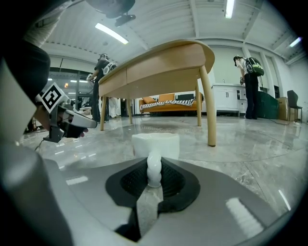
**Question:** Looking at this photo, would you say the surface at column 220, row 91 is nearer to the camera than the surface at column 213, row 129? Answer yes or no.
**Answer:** No.

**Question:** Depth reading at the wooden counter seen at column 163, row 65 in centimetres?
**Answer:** ~27.0 cm.

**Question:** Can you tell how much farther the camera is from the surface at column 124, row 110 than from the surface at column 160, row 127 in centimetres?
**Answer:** ~221.9 cm.

